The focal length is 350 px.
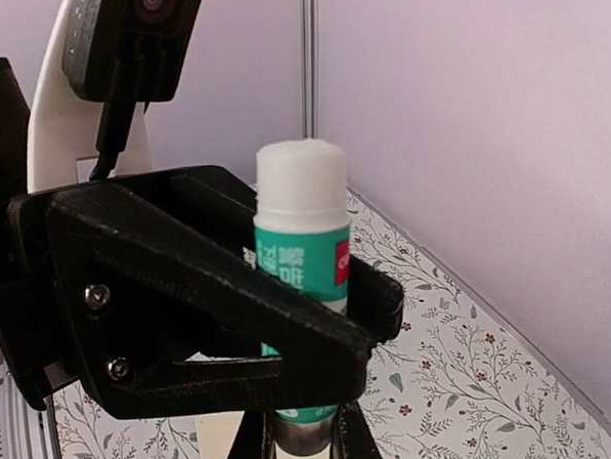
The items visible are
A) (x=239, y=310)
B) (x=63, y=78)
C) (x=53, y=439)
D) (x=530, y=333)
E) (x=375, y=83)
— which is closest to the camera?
(x=239, y=310)

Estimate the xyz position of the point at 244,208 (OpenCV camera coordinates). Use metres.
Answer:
(-0.017, -0.006, 0.097)

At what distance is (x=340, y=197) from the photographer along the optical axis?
0.063m

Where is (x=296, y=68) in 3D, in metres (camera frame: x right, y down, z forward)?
(-0.021, -0.390, 0.785)

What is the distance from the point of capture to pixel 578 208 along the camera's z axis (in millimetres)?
368

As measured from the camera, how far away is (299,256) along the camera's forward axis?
6.2cm

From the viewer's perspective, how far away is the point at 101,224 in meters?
0.064

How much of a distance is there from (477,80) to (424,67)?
4.23 inches

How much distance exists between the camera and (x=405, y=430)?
398 millimetres

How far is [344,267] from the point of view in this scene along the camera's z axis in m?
0.067

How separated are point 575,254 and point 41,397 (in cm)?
55.5

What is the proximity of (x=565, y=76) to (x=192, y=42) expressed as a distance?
658 millimetres

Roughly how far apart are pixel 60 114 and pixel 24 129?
0.191ft

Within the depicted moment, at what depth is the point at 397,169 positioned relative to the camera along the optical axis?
0.673m

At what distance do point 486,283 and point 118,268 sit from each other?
617 millimetres

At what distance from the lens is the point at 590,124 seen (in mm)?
317

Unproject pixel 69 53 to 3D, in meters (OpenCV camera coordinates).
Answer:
(-0.067, -0.049, 0.074)

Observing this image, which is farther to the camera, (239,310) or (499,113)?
(499,113)

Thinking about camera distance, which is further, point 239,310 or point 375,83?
point 375,83

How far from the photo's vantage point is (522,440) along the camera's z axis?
0.362 m

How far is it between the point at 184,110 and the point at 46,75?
68.1 centimetres

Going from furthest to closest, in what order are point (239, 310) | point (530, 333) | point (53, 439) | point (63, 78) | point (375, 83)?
point (375, 83), point (530, 333), point (53, 439), point (63, 78), point (239, 310)

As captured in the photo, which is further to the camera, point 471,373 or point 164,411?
point 471,373
